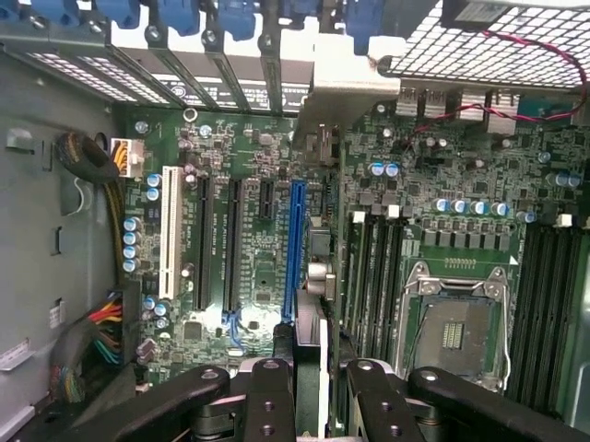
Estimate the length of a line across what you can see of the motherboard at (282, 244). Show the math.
True size ~ 27.3 cm
Edges: (124, 241), (523, 249)
Apparent size = sqrt((523 - 124)**2 + (249 - 241)**2) = 399 px
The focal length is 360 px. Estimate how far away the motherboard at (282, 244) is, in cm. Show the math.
Distance = focal length * true size / apparent size = 360 * 27.3 / 399 = 24.6 cm
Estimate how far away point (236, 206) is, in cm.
23.6
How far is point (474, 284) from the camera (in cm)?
25.0
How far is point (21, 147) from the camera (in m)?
0.156
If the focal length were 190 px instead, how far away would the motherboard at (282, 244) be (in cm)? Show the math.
Distance = focal length * true size / apparent size = 190 * 27.3 / 399 = 13.0 cm
